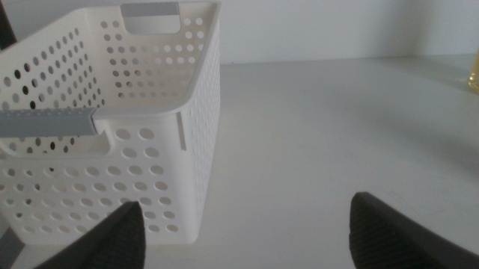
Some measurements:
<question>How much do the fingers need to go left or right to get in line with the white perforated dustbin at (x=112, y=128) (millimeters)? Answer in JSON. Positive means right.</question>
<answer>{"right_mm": -83}</answer>
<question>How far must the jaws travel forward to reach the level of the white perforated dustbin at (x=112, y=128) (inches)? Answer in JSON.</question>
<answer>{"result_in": 3.9}</answer>
